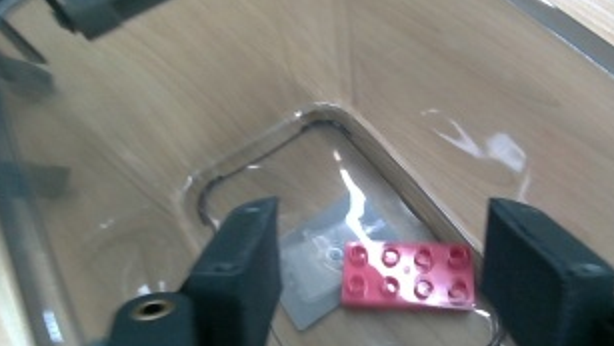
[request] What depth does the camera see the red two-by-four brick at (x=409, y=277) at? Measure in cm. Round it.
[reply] approx. 21 centimetres
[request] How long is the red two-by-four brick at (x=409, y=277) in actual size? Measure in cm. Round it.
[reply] approx. 6 centimetres
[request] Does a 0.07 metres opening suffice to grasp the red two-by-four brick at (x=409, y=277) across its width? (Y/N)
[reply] Y
